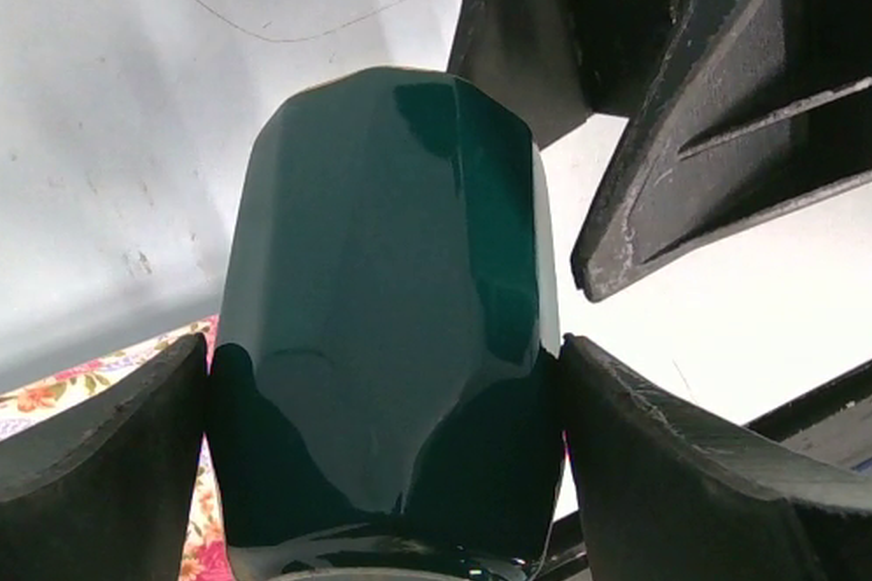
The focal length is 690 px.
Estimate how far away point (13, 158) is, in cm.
25.3
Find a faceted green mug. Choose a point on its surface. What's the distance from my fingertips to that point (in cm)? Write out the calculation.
Where the fingertips would meet: at (389, 352), depth ≈ 14.9 cm
Faceted green mug: at (382, 427), depth ≈ 11.4 cm
Ahead = object depth − fingertip depth = 11.4 − 14.9 = -3.5 cm
Right of the fingertips ≈ -0.1 cm
Down from the fingertips ≈ 0.8 cm
Distance = √(ahead² + right² + down²) = √((-3.5)² + (-0.1)² + 0.8²) = 3.6 cm
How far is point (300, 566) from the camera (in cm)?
11.4
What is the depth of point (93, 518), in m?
0.087
